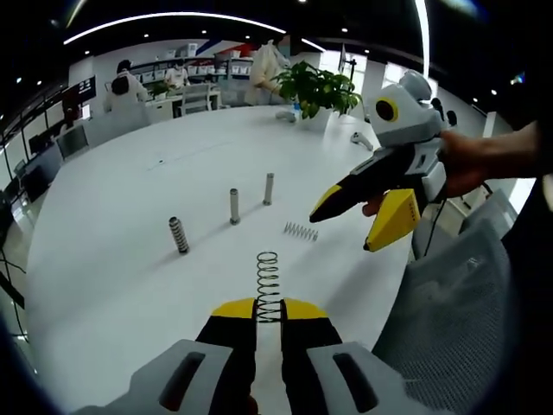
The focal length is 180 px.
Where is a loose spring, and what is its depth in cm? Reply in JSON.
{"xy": [301, 230], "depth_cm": 28.5}
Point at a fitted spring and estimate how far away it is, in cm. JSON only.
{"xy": [179, 236], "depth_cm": 20.5}
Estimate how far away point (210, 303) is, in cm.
18.3
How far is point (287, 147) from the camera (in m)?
0.557
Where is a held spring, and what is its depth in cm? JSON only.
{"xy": [269, 275], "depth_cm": 22.1}
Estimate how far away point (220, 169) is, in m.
0.407
